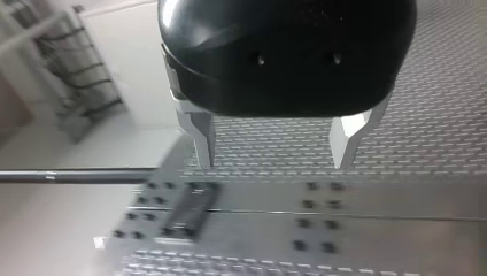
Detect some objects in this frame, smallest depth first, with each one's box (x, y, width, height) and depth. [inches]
- black bolt: [322, 243, 15, 10], 14.6 in
- black bolt: [293, 240, 14, 11], 15.1 in
- black bolt: [325, 221, 14, 9], 15.5 in
- black bolt: [297, 218, 14, 10], 16.0 in
- black bolt: [327, 200, 14, 9], 16.4 in
- black bolt: [302, 200, 13, 9], 16.8 in
- black bolt: [330, 182, 15, 10], 17.2 in
- black metal rod: [0, 168, 155, 16], 24.6 in

